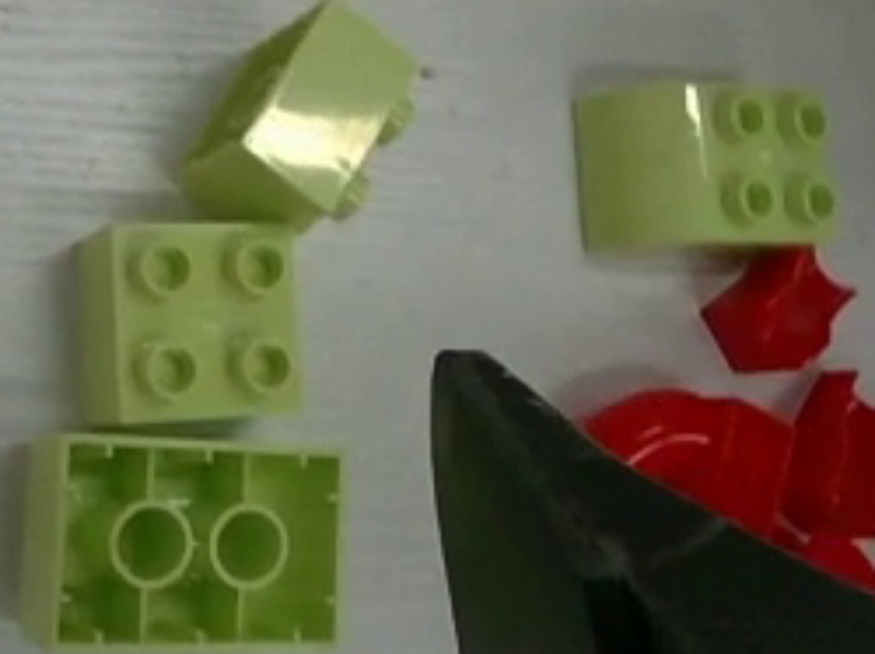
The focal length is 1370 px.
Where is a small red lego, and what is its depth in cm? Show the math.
Pixel: (768, 323)
Endpoints: (727, 363), (824, 272)
Size in the image = √((824 − 727)² + (363 − 272)²) = 133 px
True size ≈ 2.9 cm
Depth = focal length × true size ÷ size in the image = 1370 × 2.9 ÷ 133 = 29.9 cm
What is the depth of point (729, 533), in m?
0.094
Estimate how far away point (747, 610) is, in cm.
7.8
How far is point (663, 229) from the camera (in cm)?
26.2
